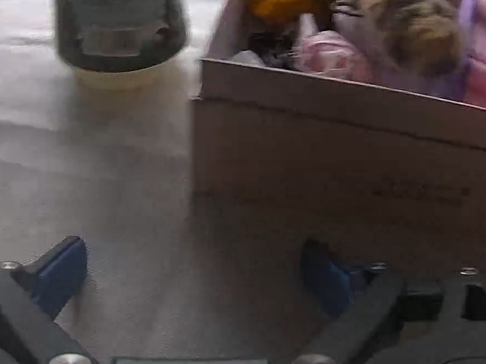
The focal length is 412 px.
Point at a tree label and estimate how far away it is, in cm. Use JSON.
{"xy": [122, 13], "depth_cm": 21.2}
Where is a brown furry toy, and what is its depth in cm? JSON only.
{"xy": [403, 18], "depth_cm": 16.7}
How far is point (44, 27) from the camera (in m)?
0.311
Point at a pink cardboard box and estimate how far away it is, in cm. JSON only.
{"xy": [380, 162], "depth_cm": 15.1}
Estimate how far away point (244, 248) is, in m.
0.173
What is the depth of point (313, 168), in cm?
16.2
